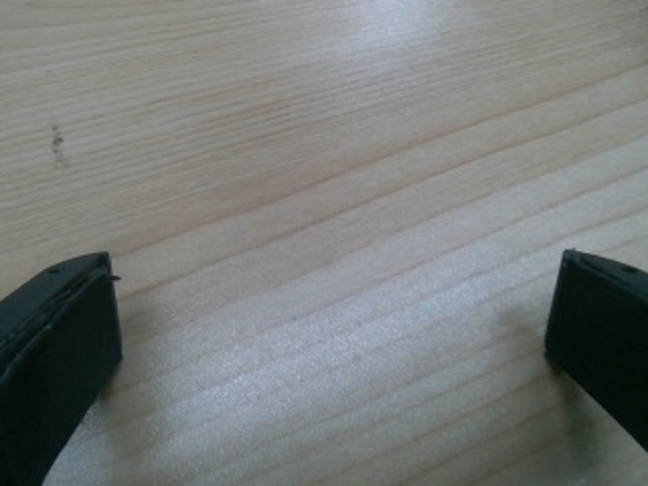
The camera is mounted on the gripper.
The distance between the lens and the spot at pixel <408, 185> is 117 mm.
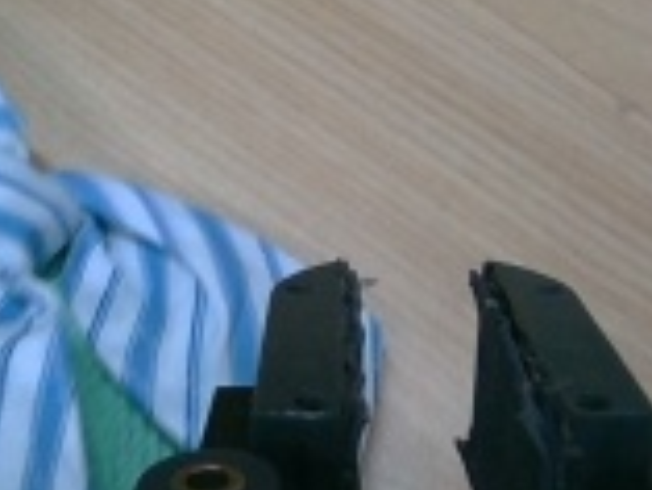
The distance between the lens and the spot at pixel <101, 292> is 141 mm.
